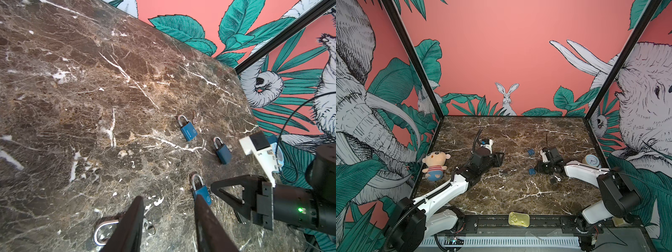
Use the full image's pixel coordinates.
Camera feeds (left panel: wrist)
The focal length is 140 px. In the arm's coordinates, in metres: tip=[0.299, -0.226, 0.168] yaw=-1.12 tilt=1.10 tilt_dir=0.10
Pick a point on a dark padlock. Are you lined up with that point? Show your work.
Dark padlock: pixel (104, 231)
Where the gripper would land if lowered vertically: (105, 207)
Gap right in the image ≈ 0.005 m
Gap up in the image ≈ -0.027 m
Image right, in the arm's axes = (cos(yaw), sin(yaw)) = (cos(-1.12), sin(-1.12)) = (0.436, -0.900)
Image up, in the arm's axes = (-sin(yaw), cos(yaw)) = (0.900, 0.436)
Move = gap right × image right + gap up × image up = 0.005 × (0.436, -0.900) + (-0.027) × (0.900, 0.436) = (-0.022, -0.016) m
Target = tip + move = (0.299, -0.226) + (-0.022, -0.016) = (0.277, -0.242) m
Length of the move = √((-0.022)² + (-0.016)²) = 0.027 m
Lined up (within 0.02 m)? 0.027 ≥ 0.02, so no
